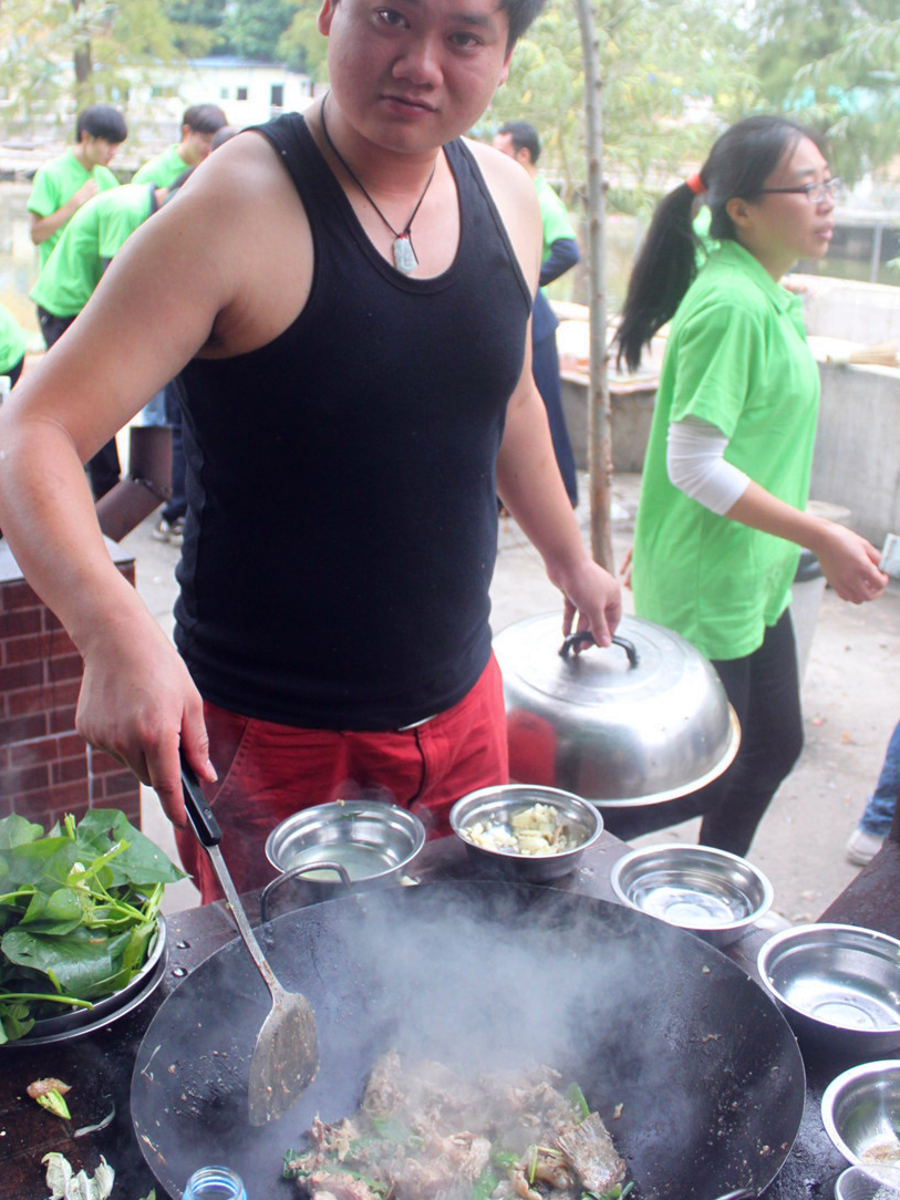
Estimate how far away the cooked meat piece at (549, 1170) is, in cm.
131.9
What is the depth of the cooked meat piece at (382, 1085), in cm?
143.5
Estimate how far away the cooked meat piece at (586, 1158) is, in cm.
133.4
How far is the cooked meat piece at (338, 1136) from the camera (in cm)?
135.7
